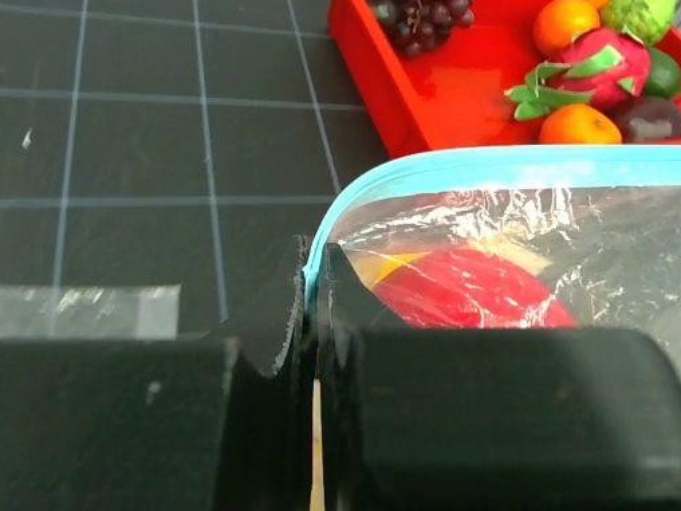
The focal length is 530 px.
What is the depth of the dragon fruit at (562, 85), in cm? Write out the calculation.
True span ≈ 14.8 cm
Edge pixels: (516, 107), (645, 48)
Span in the image = √((645 - 516)² + (107 - 48)²) = 142 px
Depth = focal length · true span / span in the image = 530 · 14.8 / 142 = 55.2 cm
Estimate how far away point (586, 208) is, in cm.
20.2
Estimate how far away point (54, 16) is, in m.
0.478
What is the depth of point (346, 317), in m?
0.092
